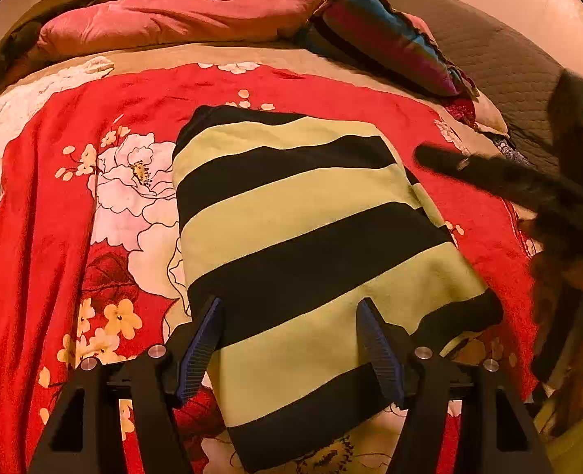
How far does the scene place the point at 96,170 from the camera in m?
0.199

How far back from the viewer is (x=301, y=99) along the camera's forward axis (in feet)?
1.160

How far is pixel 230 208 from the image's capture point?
14.8 centimetres

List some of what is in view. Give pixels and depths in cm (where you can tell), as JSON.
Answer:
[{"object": "striped pillow", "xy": [391, 38], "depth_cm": 48.4}, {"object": "grey quilt", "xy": [497, 68]}, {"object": "pink duvet", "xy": [178, 14]}, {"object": "small green-and-black striped garment", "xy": [305, 248], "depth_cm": 13.7}, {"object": "red flowered blanket", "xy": [43, 231]}]

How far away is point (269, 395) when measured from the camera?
107 millimetres

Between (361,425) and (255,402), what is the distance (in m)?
0.087

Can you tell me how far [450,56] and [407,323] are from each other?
1.532 meters

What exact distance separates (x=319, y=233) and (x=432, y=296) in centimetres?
8.0

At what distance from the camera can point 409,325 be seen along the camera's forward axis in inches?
4.92

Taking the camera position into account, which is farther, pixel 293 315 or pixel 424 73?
pixel 424 73

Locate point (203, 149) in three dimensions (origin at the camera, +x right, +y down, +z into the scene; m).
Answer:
(-0.068, -0.068, 0.177)

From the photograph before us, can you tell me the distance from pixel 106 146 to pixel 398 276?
0.314 m

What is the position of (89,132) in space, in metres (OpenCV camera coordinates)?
(-0.250, -0.130, 0.215)

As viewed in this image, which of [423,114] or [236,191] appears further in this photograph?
[423,114]

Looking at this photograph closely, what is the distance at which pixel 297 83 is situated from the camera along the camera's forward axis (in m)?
0.382

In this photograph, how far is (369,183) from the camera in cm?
17.2

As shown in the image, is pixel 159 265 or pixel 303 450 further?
pixel 159 265

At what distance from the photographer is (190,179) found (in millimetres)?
168
